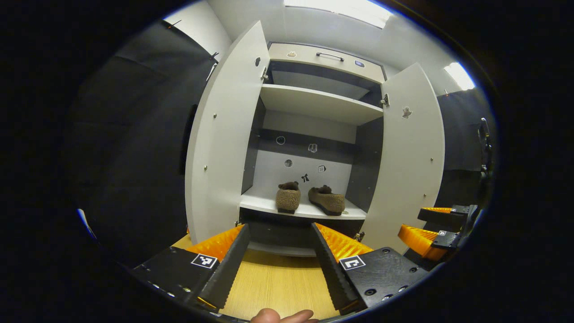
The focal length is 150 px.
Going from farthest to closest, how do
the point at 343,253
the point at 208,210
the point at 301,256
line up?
the point at 301,256 > the point at 208,210 > the point at 343,253

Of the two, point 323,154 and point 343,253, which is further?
point 323,154

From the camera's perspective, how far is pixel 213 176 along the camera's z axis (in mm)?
246

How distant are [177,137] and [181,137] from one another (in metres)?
0.04

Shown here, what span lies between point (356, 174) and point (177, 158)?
99.9 centimetres

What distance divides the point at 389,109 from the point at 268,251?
800mm

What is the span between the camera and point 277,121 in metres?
0.70

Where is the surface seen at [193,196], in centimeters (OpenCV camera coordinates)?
(-14.3, 5.7, 18.3)

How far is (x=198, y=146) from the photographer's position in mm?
181

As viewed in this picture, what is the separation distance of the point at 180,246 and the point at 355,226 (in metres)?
0.78

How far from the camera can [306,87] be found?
0.63 metres

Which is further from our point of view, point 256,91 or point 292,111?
point 292,111

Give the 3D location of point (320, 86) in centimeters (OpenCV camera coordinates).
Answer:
(16.8, -42.8, 59.2)

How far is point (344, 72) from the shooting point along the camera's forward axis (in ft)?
1.37

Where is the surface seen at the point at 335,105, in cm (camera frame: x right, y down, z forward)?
(19.0, -25.6, 48.9)

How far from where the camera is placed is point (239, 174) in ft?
1.34

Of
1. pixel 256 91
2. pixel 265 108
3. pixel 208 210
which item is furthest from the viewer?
pixel 265 108

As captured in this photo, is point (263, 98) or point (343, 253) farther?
point (263, 98)

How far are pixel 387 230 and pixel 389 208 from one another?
0.250ft

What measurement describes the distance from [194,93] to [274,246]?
1.12m

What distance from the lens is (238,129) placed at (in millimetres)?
335

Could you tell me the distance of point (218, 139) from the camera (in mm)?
242

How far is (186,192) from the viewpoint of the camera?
7.02 inches
